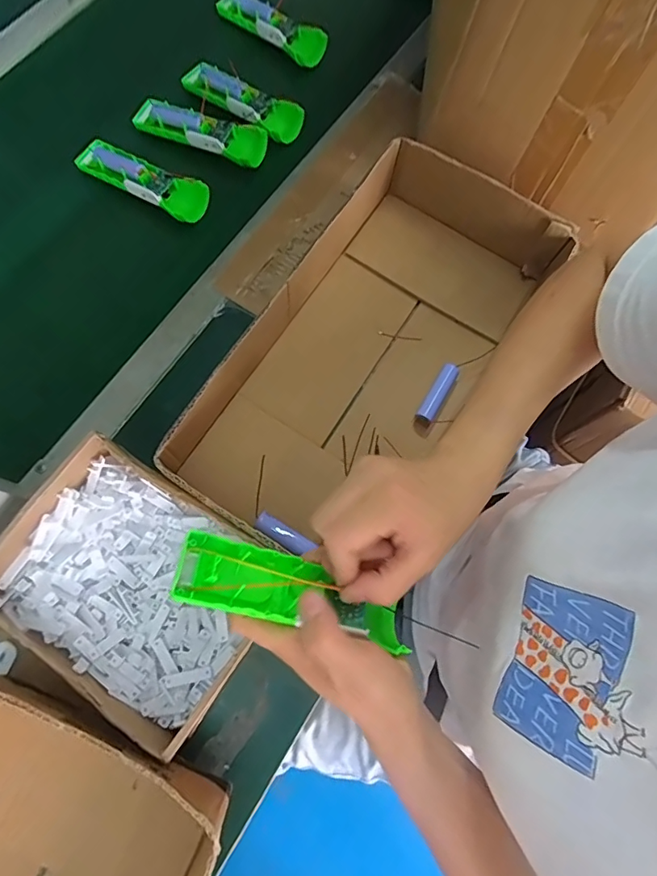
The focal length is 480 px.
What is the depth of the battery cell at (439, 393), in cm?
48.9
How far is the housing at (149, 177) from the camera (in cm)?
54.4
